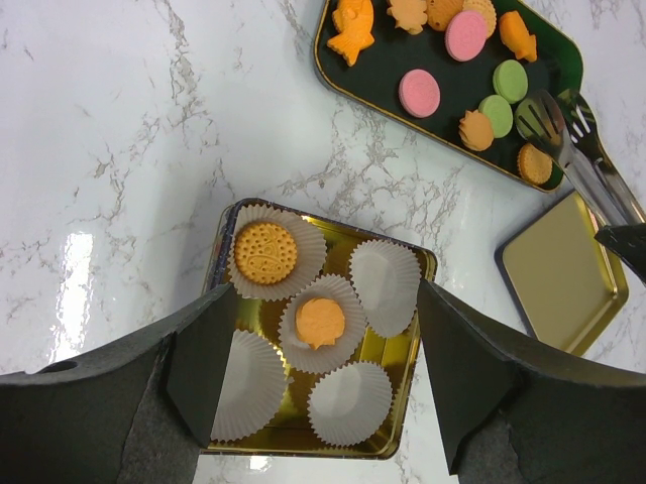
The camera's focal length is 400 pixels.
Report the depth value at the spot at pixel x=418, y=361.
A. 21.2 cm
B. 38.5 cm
B. 38.5 cm
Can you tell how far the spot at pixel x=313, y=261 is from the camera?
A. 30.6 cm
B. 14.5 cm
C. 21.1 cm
A. 30.6 cm
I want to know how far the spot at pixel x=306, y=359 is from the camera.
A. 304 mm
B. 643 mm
A. 304 mm
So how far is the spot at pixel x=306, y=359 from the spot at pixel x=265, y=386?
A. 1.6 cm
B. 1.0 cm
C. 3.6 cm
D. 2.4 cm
C. 3.6 cm
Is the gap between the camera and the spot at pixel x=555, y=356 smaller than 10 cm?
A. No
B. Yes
B. Yes
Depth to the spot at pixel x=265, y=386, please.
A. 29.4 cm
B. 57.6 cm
A. 29.4 cm
